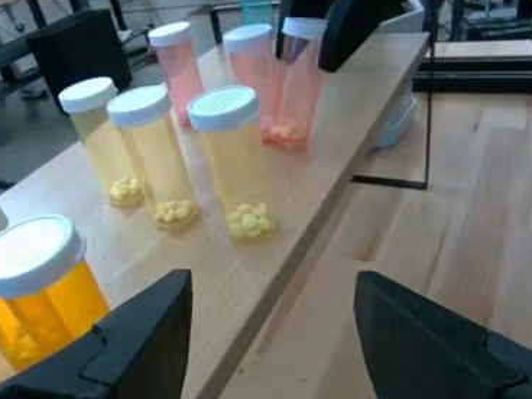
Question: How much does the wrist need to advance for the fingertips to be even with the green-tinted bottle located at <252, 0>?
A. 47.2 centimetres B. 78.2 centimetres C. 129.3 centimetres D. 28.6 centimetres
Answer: D. 28.6 centimetres

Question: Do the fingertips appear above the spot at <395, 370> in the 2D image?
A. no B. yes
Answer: B. yes

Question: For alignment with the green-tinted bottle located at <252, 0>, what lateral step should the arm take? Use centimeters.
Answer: left 0.2 centimetres

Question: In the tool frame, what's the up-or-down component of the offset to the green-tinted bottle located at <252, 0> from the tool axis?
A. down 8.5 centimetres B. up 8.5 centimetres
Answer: B. up 8.5 centimetres

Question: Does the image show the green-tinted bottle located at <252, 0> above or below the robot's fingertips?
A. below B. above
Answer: B. above

